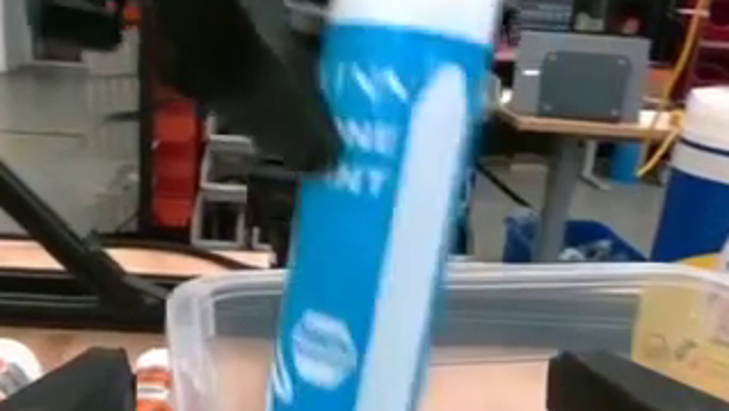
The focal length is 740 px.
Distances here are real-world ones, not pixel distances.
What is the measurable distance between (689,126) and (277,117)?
371mm

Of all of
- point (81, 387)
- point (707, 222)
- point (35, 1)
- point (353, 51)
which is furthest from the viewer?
point (707, 222)

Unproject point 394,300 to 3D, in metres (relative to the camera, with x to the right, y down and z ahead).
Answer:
(0.007, 0.024, 0.189)

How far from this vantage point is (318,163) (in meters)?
0.19

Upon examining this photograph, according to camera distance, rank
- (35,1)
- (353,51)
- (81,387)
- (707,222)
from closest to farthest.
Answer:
(81,387), (353,51), (35,1), (707,222)

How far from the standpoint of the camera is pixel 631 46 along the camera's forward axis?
2175 millimetres

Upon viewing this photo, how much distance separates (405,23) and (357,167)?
37 mm

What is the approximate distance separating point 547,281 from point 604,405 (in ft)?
0.81

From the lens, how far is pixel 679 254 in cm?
49.6

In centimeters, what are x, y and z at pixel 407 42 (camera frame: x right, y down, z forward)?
(1.0, -3.9, 18.3)

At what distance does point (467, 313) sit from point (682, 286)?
98mm

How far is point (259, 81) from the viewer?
0.20m

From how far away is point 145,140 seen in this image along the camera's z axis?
2430 millimetres

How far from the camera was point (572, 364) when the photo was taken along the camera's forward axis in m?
0.10

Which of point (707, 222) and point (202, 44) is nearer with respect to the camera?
point (202, 44)

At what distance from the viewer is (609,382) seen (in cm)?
9.1

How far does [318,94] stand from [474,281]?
15.6cm

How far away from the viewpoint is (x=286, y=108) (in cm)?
19.9

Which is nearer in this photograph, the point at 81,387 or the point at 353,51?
the point at 81,387

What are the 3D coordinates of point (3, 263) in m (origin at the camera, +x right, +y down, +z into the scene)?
(-0.311, 0.050, 0.602)

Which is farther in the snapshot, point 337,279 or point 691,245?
point 691,245

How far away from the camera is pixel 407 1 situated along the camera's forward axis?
0.607 ft

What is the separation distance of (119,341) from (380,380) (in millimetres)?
377
